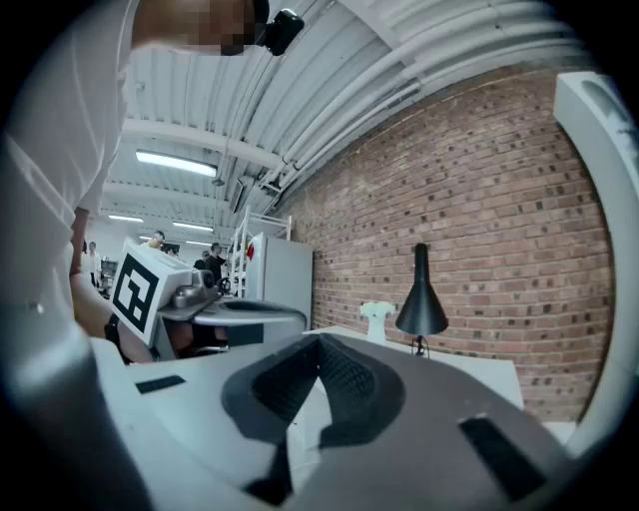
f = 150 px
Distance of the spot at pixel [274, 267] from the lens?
126 cm
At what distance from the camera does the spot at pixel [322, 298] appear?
144 cm
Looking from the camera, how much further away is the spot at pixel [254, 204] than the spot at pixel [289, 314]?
257 cm
